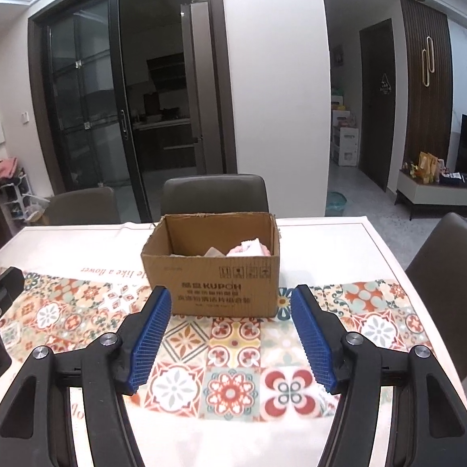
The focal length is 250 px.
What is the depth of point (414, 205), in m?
1.889
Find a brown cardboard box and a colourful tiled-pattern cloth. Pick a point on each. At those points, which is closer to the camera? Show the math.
Brown cardboard box: at (238, 286), depth ≈ 40.1 cm
Colourful tiled-pattern cloth: at (245, 370), depth ≈ 35.2 cm
Depths: 35.2 < 40.1
Closer: colourful tiled-pattern cloth
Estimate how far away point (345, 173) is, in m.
3.114
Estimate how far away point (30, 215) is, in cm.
158.6
